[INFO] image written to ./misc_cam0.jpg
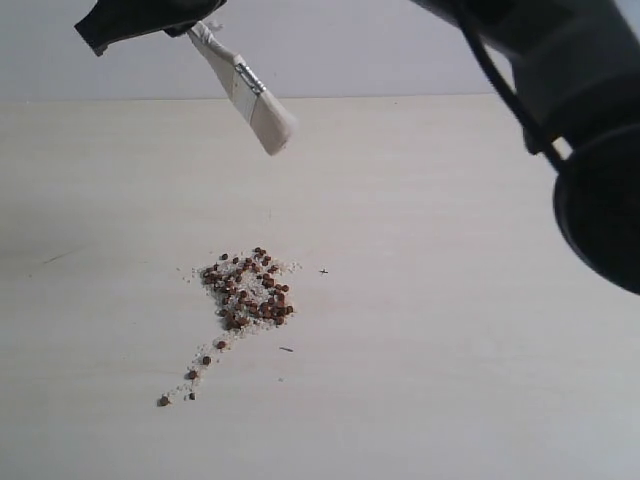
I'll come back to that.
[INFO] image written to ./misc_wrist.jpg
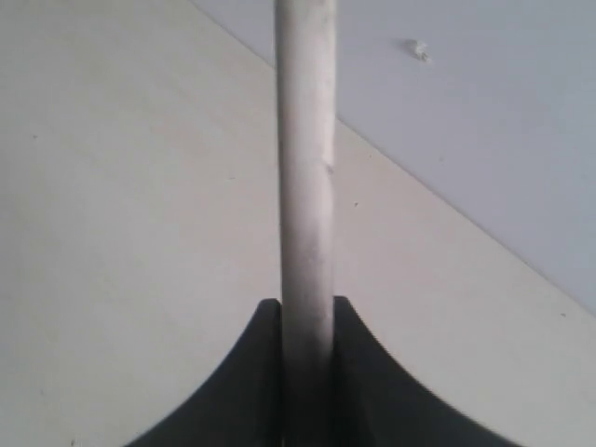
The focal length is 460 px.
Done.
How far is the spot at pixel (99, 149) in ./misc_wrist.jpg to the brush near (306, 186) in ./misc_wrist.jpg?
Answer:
37.0 cm
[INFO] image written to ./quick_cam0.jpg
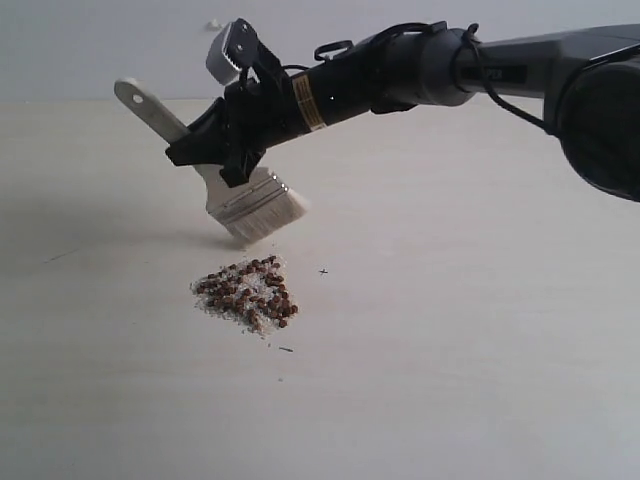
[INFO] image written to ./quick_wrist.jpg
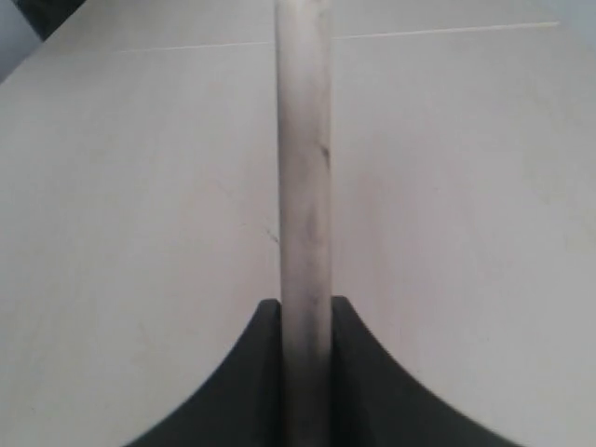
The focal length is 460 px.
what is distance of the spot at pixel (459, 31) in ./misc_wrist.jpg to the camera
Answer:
35.2 cm
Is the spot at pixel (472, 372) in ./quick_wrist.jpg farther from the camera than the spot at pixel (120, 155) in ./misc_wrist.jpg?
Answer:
Nope
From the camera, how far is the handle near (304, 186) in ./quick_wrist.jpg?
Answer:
8.5 cm
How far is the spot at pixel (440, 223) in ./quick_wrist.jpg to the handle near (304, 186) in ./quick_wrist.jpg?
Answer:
28.1 cm
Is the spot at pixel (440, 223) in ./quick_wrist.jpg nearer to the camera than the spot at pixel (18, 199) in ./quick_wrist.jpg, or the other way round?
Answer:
The spot at pixel (440, 223) in ./quick_wrist.jpg
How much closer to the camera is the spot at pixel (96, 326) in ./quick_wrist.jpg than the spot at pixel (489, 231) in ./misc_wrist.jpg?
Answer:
18.8 cm
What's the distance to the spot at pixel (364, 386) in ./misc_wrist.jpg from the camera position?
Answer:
7.7 cm
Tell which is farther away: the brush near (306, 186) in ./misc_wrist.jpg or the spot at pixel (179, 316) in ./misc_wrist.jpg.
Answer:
The spot at pixel (179, 316) in ./misc_wrist.jpg
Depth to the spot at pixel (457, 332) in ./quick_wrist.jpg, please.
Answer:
27.7 cm
